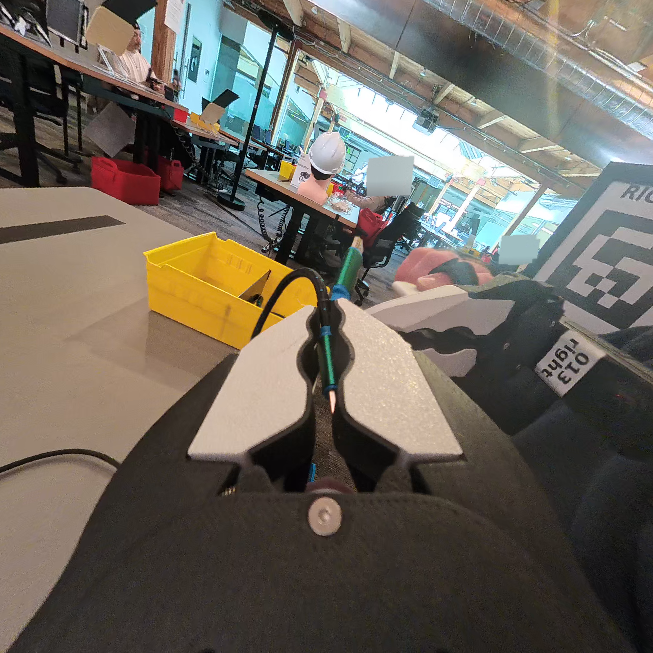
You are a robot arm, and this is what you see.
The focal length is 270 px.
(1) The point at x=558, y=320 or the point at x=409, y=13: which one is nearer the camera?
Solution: The point at x=558, y=320
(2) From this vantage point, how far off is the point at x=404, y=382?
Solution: Approx. 0.3 feet
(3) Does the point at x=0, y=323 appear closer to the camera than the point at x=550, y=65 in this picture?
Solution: Yes
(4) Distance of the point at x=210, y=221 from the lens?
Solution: Approx. 9.6 feet
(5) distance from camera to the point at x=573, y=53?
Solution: Approx. 8.7 feet
